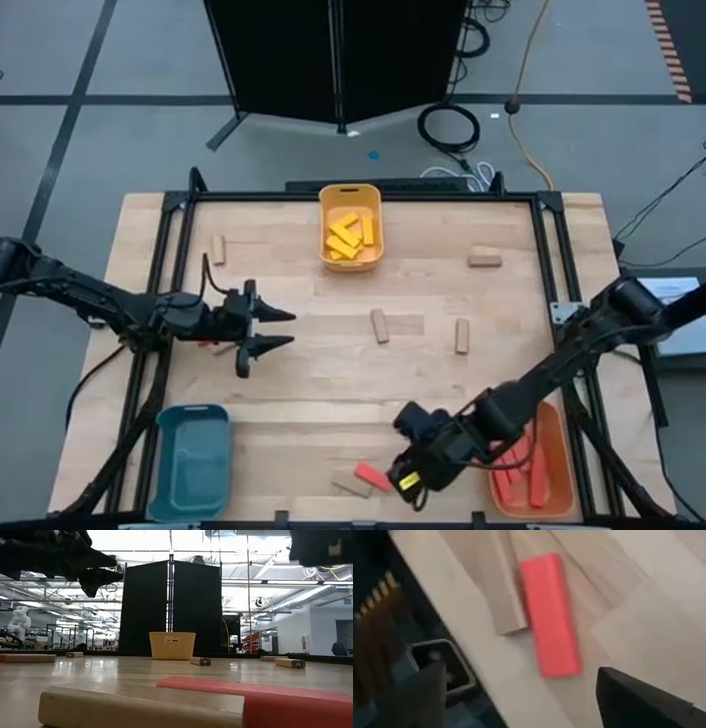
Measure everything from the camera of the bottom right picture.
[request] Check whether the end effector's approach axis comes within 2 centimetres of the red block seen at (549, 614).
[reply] No.
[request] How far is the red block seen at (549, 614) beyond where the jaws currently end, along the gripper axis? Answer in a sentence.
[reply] The forward distance from the fingertips along the approach axis to the red block seen at (549, 614) is 10.2 centimetres.
